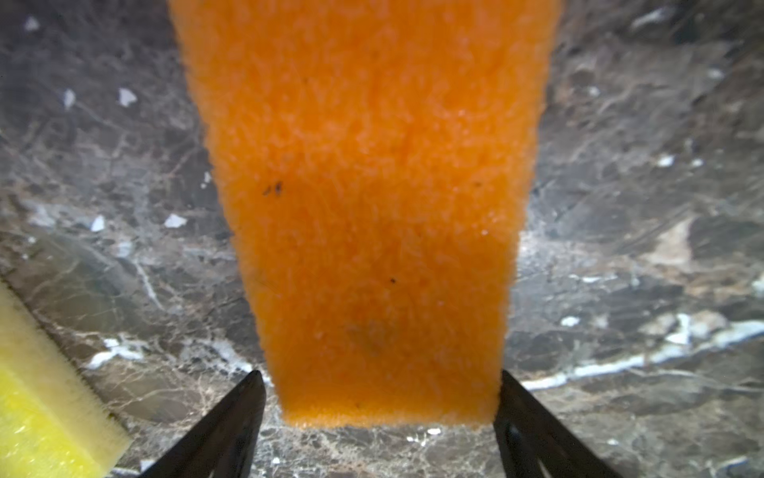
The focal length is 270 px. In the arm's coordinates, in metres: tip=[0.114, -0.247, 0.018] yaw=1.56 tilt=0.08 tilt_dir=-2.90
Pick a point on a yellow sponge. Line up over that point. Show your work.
Yellow sponge: at (62, 439)
Where the gripper would land: (372, 359)
Gap right in the image ≈ -0.122 m
Gap up in the image ≈ -0.029 m
Image right, in the arm's axes = (cos(yaw), sin(yaw)) = (cos(1.56), sin(1.56)) = (0.011, 1.000)
Image up, in the arm's axes = (-sin(yaw), cos(yaw)) = (-1.000, 0.011)
Move = gap right × image right + gap up × image up = -0.122 × (0.011, 1.000) + (-0.029) × (-1.000, 0.011) = (0.028, -0.122) m
Target = tip + move = (0.114, -0.247) + (0.028, -0.122) = (0.142, -0.369) m
Distance to move = √(0.028² + (-0.122)²) = 0.125 m
Already lined up (within 0.02 m)? 0.125 ≥ 0.02, so no
